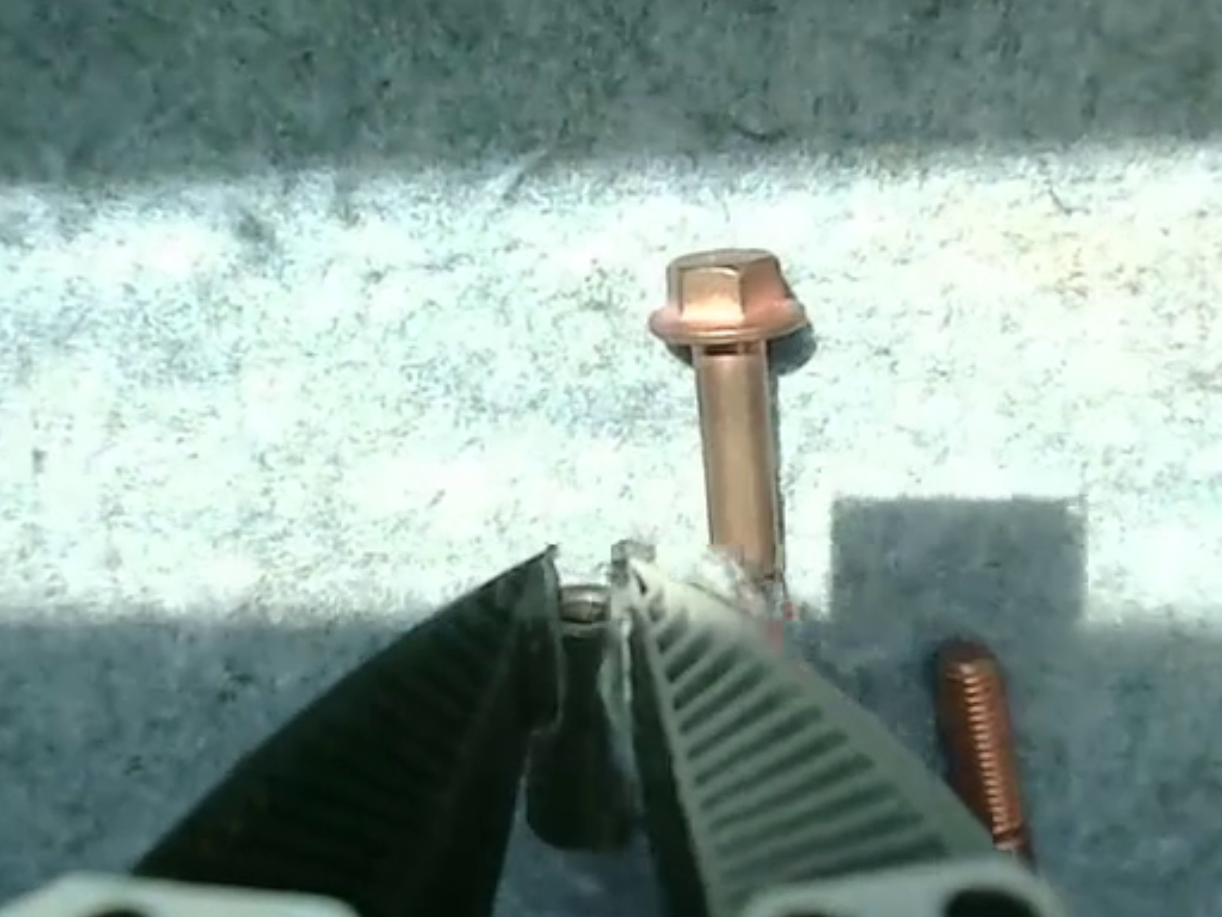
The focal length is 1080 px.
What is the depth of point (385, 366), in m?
0.153
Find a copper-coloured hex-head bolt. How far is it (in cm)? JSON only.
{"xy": [731, 299], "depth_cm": 13.5}
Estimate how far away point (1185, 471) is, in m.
0.157
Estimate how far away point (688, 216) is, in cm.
14.9
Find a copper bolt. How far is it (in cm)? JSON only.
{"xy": [970, 686], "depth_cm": 15.7}
